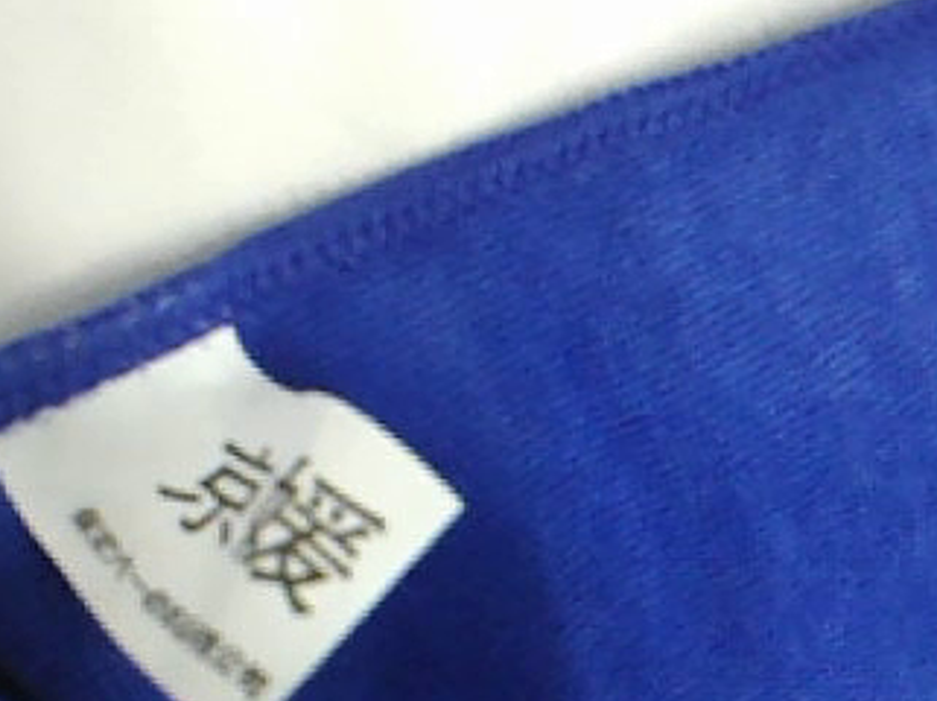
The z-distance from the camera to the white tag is 12 cm.
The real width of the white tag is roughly 3 cm.
